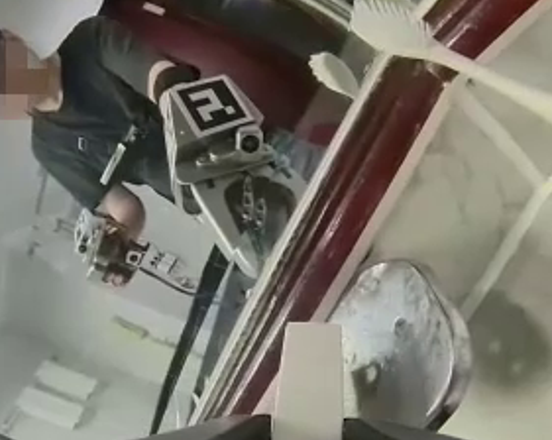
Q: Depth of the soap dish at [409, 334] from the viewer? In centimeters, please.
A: 10.7 centimetres
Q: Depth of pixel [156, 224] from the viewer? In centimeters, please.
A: 220.6 centimetres
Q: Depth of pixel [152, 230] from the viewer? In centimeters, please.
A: 220.4 centimetres
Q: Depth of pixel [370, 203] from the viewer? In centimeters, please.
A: 14.6 centimetres
